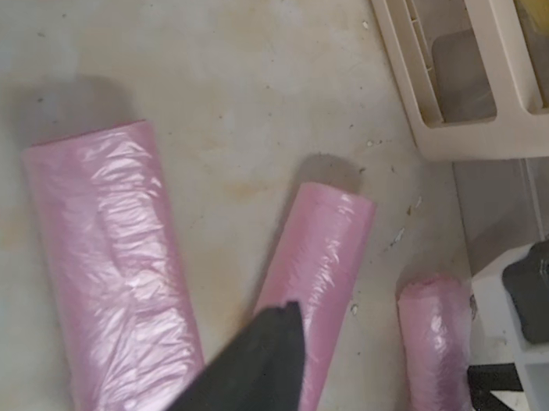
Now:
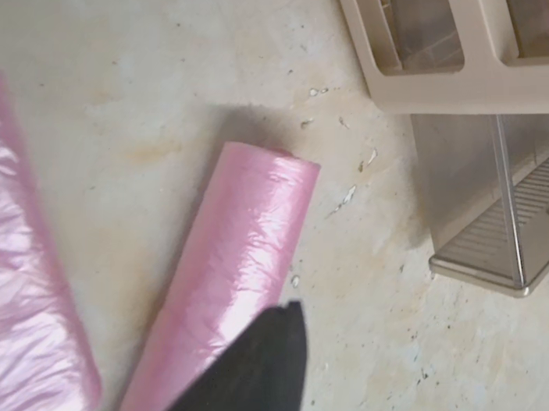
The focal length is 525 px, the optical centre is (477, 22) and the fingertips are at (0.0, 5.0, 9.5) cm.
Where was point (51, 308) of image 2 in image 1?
[178, 305]
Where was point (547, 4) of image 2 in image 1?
out of view
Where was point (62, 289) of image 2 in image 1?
[184, 292]
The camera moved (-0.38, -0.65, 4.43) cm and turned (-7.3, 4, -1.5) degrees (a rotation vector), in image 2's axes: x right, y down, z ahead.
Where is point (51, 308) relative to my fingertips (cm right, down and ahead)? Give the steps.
In image 1: (178, 305)
Lens distortion: small
Corrected for the turn = (178, 305) rotated by (7.3, -4, 1.5) degrees = (140, 226)
Disparity in x = 140 - 51 = 89 px
Pixels from centre = 140 - 477 = -337 px
Depth = (focal length * move right - pixels from centre * move ahead) / disparity = (525 * (-0.38) - (-337) * 4.43) / 89 = (-199.5 - (-1492.91)) / 89 = 1293.41 / 89 = 14.5 cm
Right of the camera: about -11.8 cm
Down from the camera: about 7.4 cm
From the fingertips = (right, down, depth) - fingertips = (-11.8, 7.4, 14.5) - (0.0, 5.0, 9.5) = (-11.8, 2.4, 5.0) cm
Would closing now pinch that exact spot? no
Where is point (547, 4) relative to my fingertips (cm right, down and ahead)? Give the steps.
In image 1: out of view, so can't triangulate
Depth by eye: about 20.7 cm
Right of the camera = (x - centre x) * depth / focal length = (547 - 477) * 20.7 / 525 = 2.8 cm
Down from the camera = (y - centre y) * depth / focal length = (4 - 22) * 20.7 / 525 = -0.7 cm
From the fingertips = (right, down, depth) - fingertips = (2.8, -0.7, 20.7) - (0.0, 5.0, 9.5) = (2.8, -5.7, 11.2) cm
Would closing now pinch that exact spot? no
